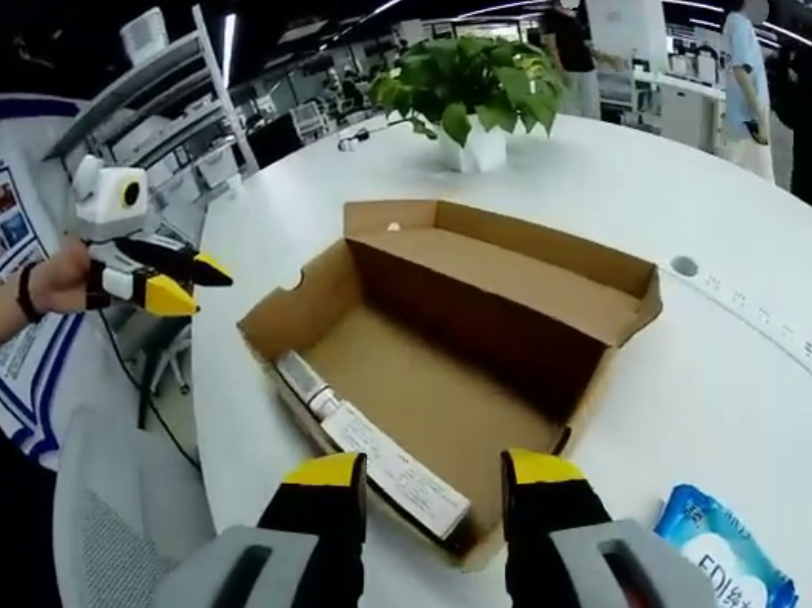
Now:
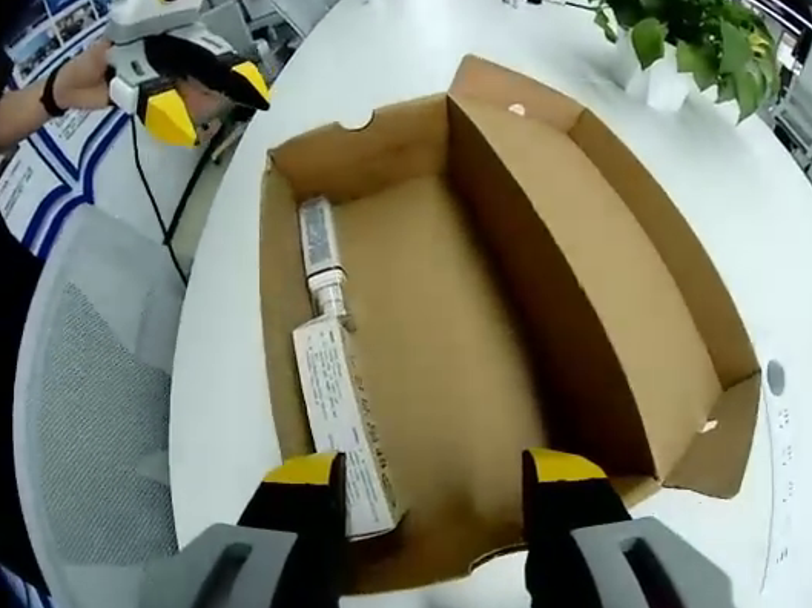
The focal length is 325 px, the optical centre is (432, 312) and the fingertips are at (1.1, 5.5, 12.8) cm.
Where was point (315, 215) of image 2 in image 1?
[290, 363]
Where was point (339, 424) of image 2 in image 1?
[385, 459]
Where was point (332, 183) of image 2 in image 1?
[291, 338]
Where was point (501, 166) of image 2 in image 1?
[409, 263]
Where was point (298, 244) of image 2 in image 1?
[287, 387]
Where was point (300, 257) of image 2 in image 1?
[294, 394]
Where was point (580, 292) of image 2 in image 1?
[503, 299]
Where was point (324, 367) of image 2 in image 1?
[356, 432]
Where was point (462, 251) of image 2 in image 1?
[411, 342]
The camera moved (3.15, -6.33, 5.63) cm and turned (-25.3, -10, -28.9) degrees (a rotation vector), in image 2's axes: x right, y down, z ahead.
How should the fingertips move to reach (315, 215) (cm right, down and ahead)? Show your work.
In image 1: (290, 363)
Lens distortion: too large to triangulate
Estimated depth ≈ 24.3 cm
Right of the camera ≈ -9.5 cm
Down from the camera ≈ -7.8 cm
Offset = (right, down, depth) - fingertips = (-9.5, -7.8, 24.3) - (1.1, 5.5, 12.8) = (-10.6, -13.3, 11.5) cm
Between the fingers? no
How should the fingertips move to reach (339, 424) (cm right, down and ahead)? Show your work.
In image 1: (385, 459)
Lens distortion: small
Corrected for the turn = (385, 459) rotated by (25.3, 10, 28.9) degrees = (417, 288)
Shift in y = 288 - 424 = -136 px
Pixels from centre = 288 - 312 = -24 px
Depth = (focal length · move down - pixels from centre · move ahead) / shift = (325 · (-6.33) - (-24) · 5.63) / (-136) = (-2057.25 - (-135.12)) / (-136) = -1922.13 / (-136) = 14.1 cm
Right of the camera ≈ -4.3 cm
Down from the camera ≈ 5.3 cm
Offset = (right, down, depth) - fingertips = (-4.3, 5.3, 14.1) - (1.1, 5.5, 12.8) = (-5.4, -0.2, 1.3) cm
Between the fingers? no
